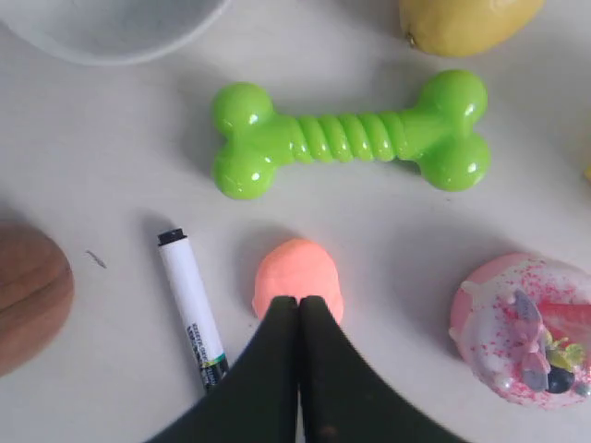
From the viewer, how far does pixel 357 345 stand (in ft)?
0.79

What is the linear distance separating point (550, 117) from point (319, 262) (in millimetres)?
139

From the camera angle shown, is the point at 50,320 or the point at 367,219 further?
the point at 367,219

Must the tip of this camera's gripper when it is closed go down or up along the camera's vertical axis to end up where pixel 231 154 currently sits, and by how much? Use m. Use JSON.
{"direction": "up", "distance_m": 0.057}

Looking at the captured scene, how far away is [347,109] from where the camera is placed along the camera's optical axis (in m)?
0.24

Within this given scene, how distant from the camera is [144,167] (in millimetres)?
244

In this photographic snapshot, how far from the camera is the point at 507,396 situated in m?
0.20

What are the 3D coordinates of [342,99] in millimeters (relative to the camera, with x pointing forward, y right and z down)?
(239, 25, -55)

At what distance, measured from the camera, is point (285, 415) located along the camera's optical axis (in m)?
0.07

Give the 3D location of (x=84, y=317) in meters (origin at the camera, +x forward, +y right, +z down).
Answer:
(0.248, -0.113, 0.061)

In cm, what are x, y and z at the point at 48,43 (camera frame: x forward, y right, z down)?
(20.0, -10.7, -6.9)

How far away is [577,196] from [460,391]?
4.59 inches

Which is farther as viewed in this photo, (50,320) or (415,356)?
(415,356)

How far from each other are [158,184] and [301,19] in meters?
0.12

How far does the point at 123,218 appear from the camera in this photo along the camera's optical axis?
245mm

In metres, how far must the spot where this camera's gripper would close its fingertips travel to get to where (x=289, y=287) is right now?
0.10

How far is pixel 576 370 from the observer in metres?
0.19

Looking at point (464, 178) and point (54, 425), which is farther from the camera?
point (54, 425)

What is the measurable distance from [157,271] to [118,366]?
0.181ft

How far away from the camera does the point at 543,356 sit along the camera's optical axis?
0.610ft

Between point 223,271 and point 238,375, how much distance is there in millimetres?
165

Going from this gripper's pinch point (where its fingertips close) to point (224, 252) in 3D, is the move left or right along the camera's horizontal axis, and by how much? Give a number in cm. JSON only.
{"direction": "left", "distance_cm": 3.8}

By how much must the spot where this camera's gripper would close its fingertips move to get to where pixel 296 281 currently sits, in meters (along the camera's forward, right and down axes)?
(0.103, 0.000, 0.005)

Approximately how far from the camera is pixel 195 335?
0.23m

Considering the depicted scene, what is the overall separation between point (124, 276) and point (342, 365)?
192 millimetres
